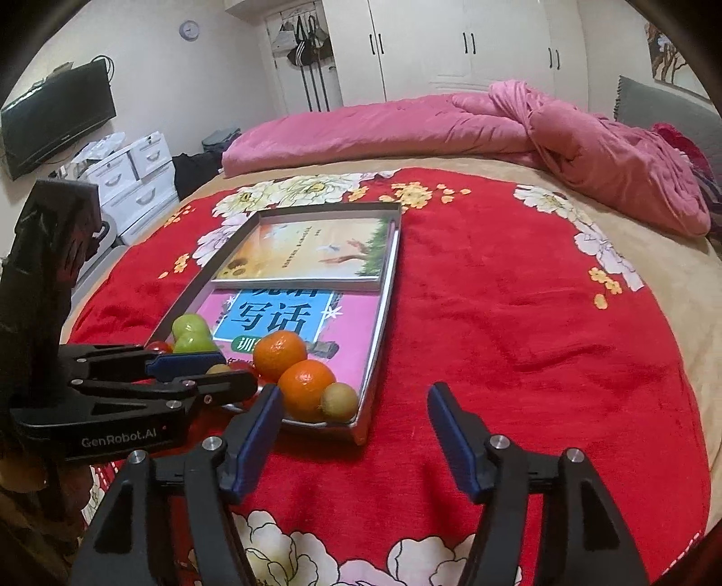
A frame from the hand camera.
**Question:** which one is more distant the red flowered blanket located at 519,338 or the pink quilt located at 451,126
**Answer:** the pink quilt

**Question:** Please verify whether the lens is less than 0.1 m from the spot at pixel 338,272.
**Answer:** no

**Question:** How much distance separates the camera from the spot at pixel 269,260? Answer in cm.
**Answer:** 31.7 cm

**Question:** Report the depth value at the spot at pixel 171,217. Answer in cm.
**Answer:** 57.2 cm

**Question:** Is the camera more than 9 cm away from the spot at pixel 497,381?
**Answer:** yes

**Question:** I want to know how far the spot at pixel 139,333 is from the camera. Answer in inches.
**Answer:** 11.3 in

